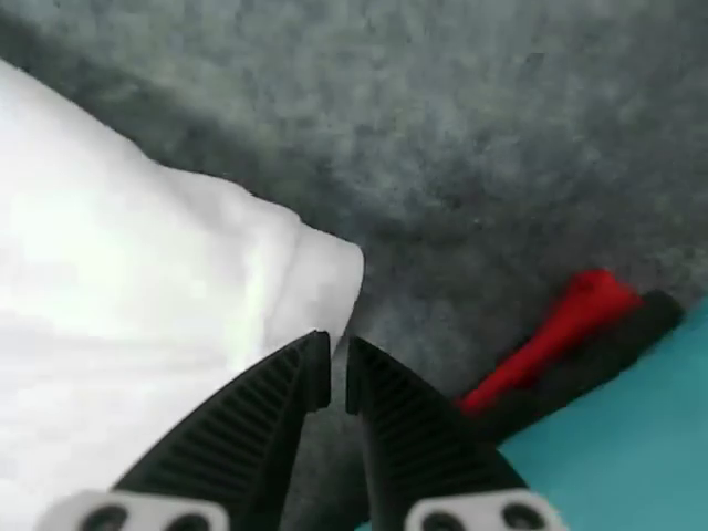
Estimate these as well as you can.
Report the depth value at pixel column 239, row 236. 0.121 meters
Report the depth value at pixel column 33, row 480. 0.157 meters
Report the depth value at pixel column 166, row 92. 0.125 meters
Report the depth value at pixel column 646, row 418. 0.111 meters
Report the depth value at pixel column 32, row 178. 0.116 meters
Report the depth value at pixel column 261, row 416. 0.099 meters
